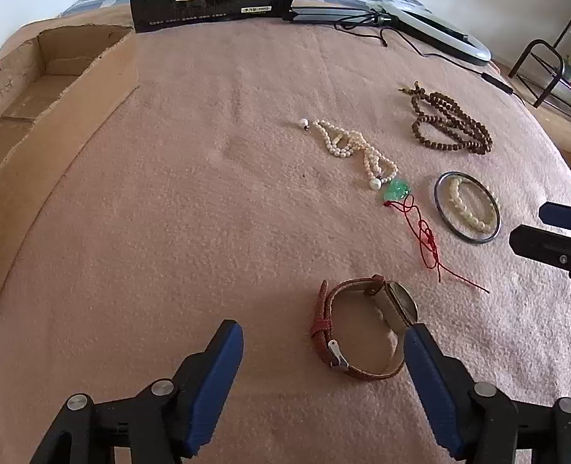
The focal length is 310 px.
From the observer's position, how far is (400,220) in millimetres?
214

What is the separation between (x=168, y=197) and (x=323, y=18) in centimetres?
37.5

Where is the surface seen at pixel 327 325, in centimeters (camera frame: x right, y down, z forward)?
(2.1, 4.7, 15.0)

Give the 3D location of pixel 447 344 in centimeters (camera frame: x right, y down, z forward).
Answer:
(10.3, 7.2, 17.0)

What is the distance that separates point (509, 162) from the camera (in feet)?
0.944

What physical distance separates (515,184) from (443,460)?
286mm

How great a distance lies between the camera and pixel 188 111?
24.4cm

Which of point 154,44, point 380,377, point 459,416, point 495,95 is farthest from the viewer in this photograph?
point 495,95

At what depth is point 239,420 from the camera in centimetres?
13.5

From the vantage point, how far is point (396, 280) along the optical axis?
189 millimetres

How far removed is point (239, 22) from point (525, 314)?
1.590 feet

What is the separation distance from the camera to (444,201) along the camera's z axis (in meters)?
0.233

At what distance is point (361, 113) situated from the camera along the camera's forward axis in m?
0.276

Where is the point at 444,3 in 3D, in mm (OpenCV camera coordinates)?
(860, -1356, 1251)

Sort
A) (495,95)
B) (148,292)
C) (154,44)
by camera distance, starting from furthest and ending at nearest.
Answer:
(495,95), (154,44), (148,292)

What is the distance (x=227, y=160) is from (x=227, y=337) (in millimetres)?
147

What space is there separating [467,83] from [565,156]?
4.338 feet

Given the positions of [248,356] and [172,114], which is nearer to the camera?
[248,356]

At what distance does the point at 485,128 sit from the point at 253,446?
409 millimetres

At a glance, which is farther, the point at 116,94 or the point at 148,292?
the point at 116,94

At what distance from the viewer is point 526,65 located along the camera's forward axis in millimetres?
1439

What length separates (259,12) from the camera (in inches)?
14.71

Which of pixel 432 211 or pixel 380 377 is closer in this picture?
pixel 380 377
